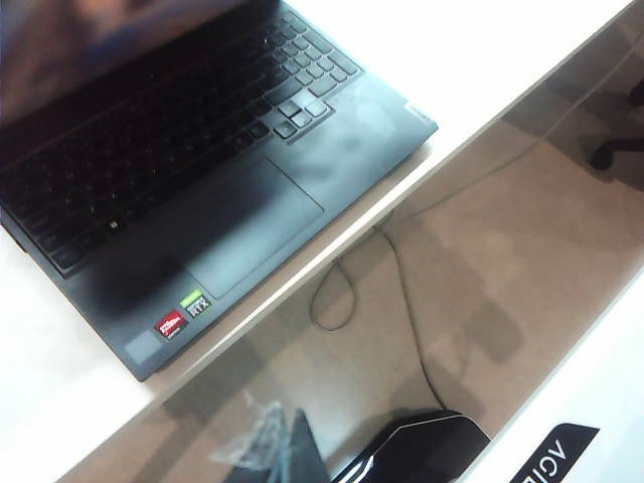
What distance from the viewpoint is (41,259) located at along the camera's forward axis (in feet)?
1.138

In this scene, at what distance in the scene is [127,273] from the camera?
351 millimetres

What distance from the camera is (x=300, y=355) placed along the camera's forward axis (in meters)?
1.111

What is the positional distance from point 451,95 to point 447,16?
133 mm

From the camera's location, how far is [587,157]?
1.558 m

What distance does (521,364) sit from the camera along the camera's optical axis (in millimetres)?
1192

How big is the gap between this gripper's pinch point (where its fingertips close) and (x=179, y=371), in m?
0.274

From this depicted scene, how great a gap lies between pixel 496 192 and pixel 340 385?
2.549 feet

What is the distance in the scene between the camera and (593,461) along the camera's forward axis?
1.155 feet

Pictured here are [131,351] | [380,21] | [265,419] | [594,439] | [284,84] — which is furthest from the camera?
[265,419]

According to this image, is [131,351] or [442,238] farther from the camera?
[442,238]

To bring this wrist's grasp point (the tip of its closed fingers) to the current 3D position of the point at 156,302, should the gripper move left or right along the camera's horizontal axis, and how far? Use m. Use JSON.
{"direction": "left", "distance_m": 0.122}

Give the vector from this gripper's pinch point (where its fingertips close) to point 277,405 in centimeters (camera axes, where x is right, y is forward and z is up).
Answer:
(-11.3, 95.8, -33.6)

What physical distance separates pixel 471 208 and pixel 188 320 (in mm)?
1182

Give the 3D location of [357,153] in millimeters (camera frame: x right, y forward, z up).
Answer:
(26, 434, 85)

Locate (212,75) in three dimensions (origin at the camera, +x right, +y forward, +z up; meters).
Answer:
(-0.115, 0.449, 0.163)

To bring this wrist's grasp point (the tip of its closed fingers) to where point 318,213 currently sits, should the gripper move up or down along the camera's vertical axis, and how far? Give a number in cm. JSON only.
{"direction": "up", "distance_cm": 6.3}

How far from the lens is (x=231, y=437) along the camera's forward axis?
1.010 metres

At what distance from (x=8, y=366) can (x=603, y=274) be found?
1458 mm

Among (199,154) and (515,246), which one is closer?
(199,154)

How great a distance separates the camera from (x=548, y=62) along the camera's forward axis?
56.2 centimetres

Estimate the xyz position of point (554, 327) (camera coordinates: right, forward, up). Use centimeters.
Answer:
(61.3, 125.5, -23.2)

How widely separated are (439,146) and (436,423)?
0.725 metres

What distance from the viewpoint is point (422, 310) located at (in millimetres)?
1214

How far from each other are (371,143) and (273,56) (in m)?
0.140

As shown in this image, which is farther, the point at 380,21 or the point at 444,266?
the point at 444,266

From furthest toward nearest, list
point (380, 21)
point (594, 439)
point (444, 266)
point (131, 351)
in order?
point (444, 266) → point (380, 21) → point (594, 439) → point (131, 351)
